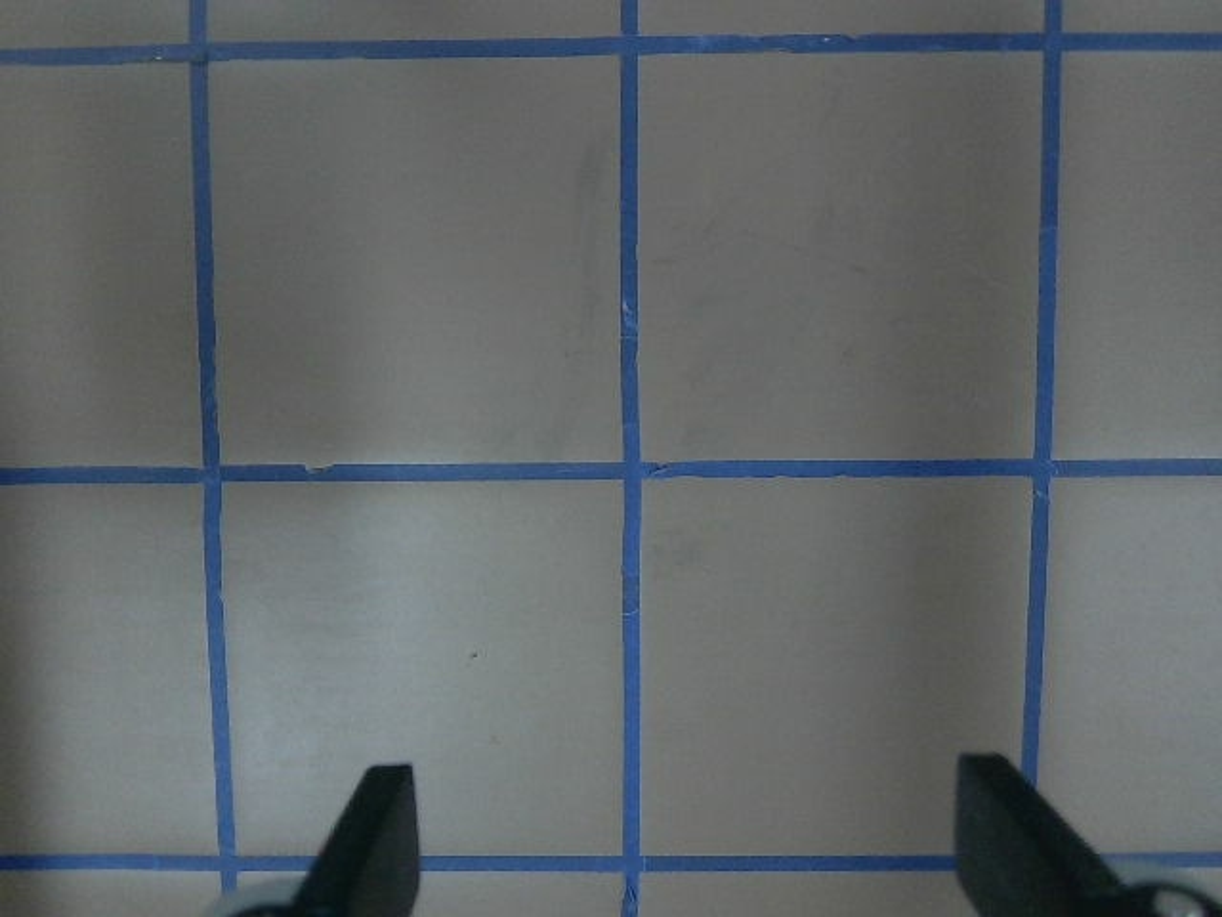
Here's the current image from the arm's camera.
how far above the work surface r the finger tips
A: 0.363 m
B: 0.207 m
A
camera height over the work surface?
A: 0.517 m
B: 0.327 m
A
